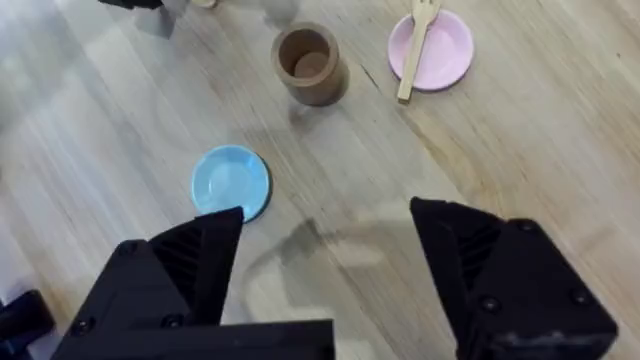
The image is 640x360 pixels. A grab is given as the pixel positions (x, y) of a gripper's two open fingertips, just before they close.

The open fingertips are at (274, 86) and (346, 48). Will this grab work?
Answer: Yes

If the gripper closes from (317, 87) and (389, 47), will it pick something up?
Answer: No

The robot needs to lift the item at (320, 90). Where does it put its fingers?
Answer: [[271, 85], [350, 51]]

